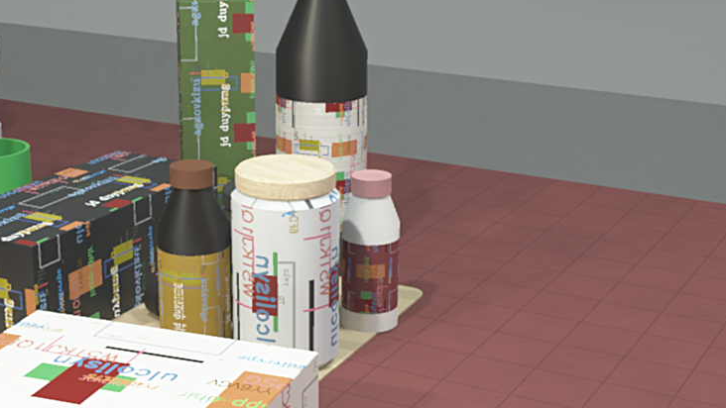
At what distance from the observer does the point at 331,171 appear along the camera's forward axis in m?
0.943

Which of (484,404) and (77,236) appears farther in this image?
(77,236)

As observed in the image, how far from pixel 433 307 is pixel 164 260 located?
0.802 feet

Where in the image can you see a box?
[51,248]

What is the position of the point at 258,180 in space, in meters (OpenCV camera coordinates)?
(-0.070, -0.016, 0.923)

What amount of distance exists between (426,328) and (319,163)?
0.568 ft

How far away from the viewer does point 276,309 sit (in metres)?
0.943

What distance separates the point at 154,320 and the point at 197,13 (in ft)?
1.029

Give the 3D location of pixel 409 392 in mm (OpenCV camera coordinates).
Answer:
(32, 130, 940)

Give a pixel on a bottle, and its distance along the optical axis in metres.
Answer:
(193, 255), 0.942 metres

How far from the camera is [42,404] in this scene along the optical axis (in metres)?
0.778

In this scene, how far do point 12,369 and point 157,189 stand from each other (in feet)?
0.963

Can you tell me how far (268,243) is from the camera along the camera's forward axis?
36.59 inches

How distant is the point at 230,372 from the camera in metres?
0.822

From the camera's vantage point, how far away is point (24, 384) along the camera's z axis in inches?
31.61

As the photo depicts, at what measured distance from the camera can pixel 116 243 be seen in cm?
104.5

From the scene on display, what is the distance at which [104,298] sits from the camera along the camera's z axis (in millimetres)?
1042
